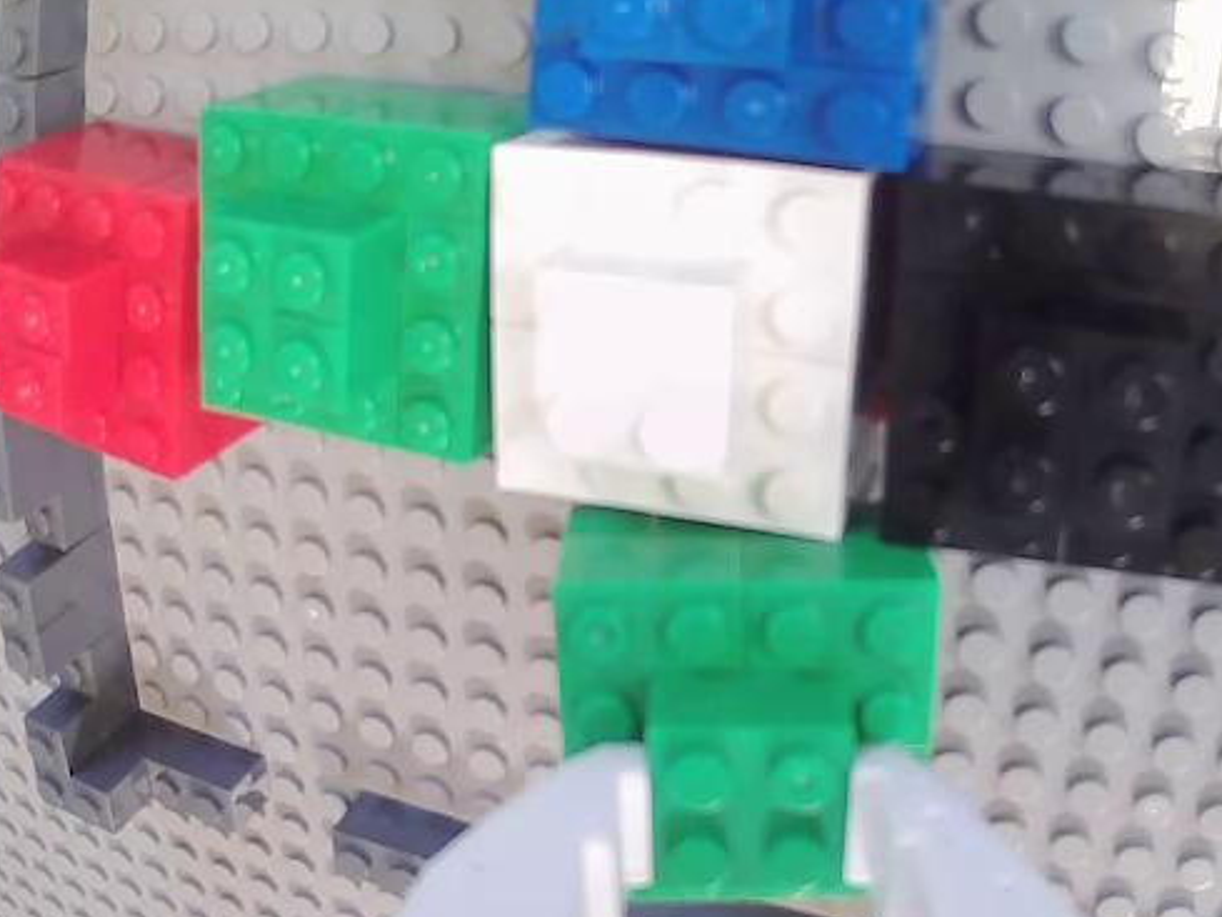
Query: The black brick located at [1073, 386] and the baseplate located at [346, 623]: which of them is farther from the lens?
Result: The baseplate.
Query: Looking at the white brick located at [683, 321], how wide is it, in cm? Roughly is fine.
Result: 3 cm.
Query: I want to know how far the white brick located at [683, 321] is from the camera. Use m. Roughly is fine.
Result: 0.11 m.
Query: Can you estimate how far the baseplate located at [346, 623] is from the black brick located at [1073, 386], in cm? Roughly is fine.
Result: 10 cm.
